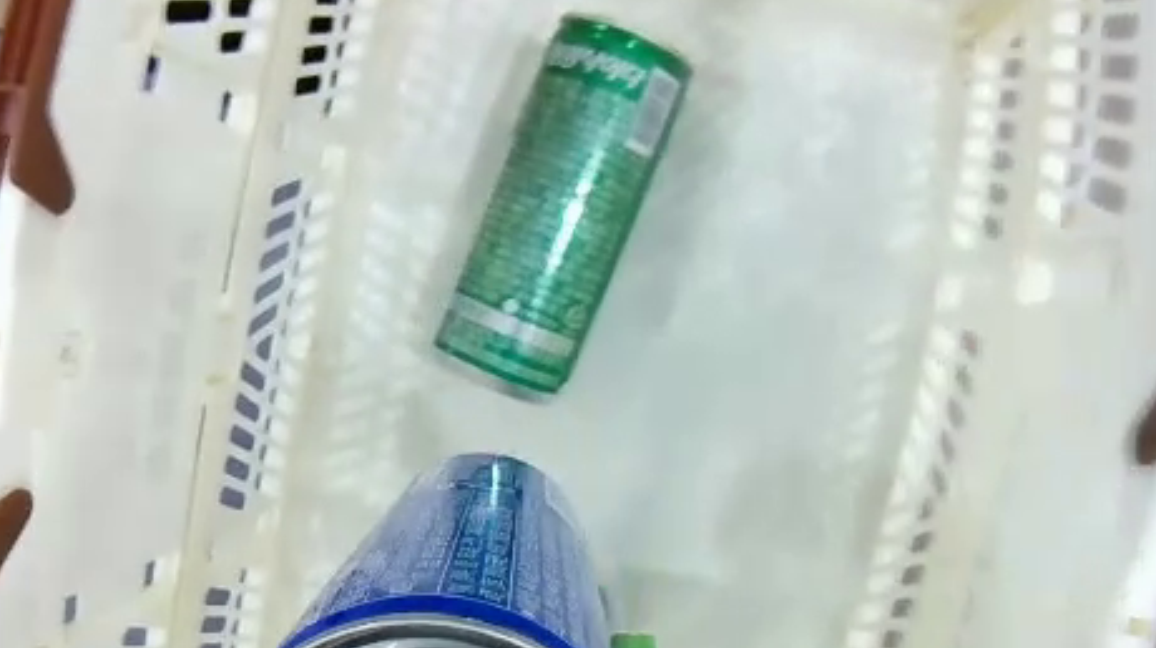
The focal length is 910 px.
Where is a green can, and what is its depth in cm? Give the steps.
Position in the image: (564, 202)
Edge pixels: (497, 181), (629, 231)
Size in pixels = sqrt((629 - 497)**2 + (231 - 181)**2) = 141 px
Physical size ~ 4.8 cm
Distance from the camera = focal length * physical size / size in pixels = 910 * 4.8 / 141 = 31.0 cm
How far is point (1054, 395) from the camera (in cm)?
18.8
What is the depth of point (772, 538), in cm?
33.4
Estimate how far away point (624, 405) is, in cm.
34.3
